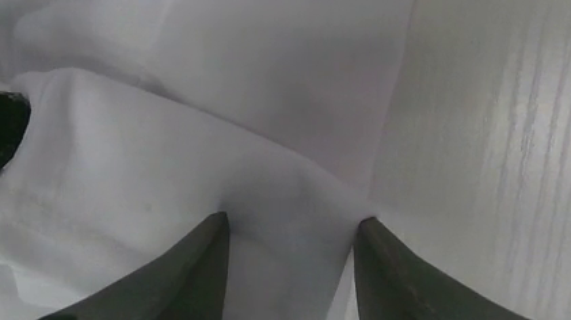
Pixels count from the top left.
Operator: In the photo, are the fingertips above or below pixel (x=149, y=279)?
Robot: above
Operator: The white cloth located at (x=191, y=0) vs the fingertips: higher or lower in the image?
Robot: higher
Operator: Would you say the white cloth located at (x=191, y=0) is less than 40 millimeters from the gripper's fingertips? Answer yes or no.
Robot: no
